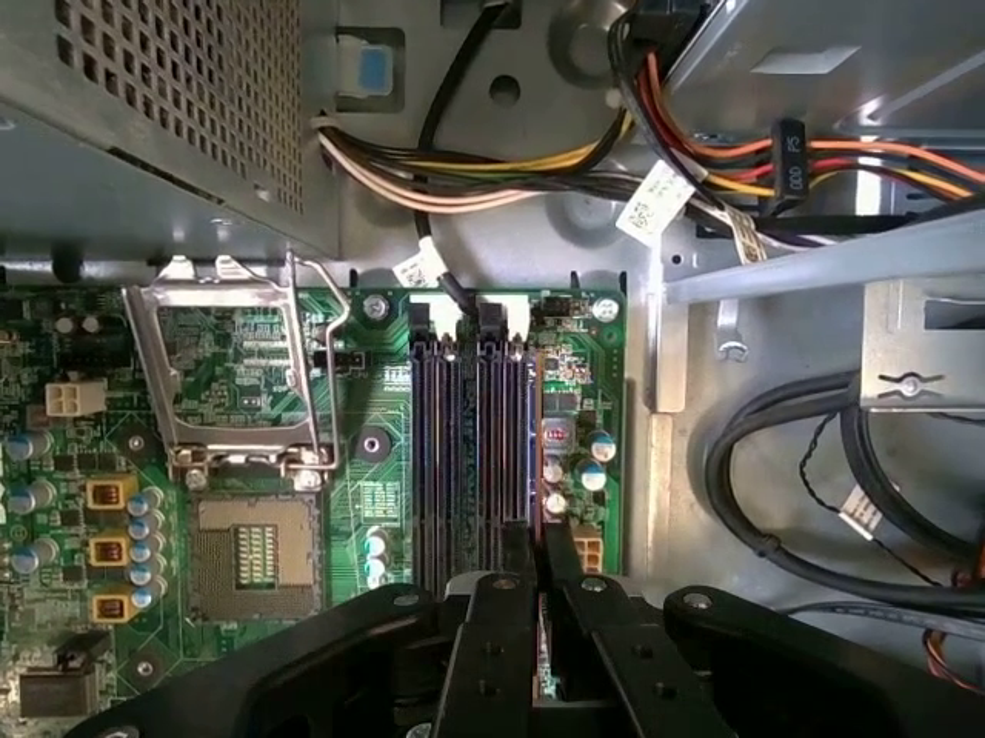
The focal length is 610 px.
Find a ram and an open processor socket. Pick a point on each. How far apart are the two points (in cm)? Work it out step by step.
Ram: at (537, 446), depth ≈ 19.0 cm
Open processor socket: at (248, 555), depth ≈ 19.5 cm
Gap across the image ≈ 10.0 cm
Depth gap = 19.5 - 19.0 = 0.5 cm
Distance = √(gap across the image² + depth gap²) = √(10.0² + 0.5²) = 10.0 cm
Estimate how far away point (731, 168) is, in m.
0.17
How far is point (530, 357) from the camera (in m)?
0.19
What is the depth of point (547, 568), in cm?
13.9
